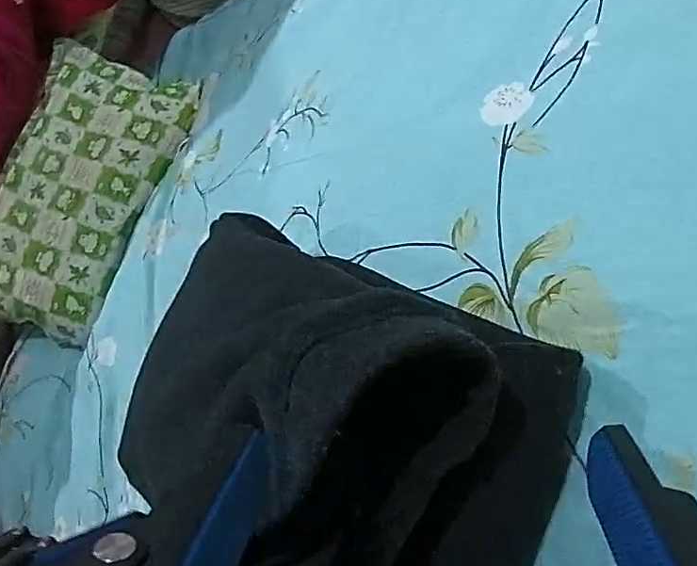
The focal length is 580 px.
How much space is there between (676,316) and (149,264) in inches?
20.09

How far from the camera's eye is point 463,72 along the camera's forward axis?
12.31 inches

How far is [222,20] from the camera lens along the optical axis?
2.172 feet

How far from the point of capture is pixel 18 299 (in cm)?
60.6

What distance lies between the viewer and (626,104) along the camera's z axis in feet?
0.725

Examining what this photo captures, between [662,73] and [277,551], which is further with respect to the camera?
[662,73]

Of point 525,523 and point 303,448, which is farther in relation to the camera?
point 525,523

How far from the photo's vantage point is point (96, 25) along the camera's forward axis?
0.691m

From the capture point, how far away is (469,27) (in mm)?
318

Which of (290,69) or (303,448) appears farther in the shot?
(290,69)

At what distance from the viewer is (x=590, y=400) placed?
7.35 inches

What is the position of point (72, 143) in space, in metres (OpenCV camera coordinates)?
(-0.340, -0.166, 0.636)

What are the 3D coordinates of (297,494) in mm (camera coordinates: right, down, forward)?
(-14, 55, 145)

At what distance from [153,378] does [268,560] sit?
18.0cm

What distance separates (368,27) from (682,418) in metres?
0.348

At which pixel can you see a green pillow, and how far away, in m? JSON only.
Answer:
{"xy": [74, 200], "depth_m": 0.621}

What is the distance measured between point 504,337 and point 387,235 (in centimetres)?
11.6

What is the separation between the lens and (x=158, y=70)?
0.783 meters
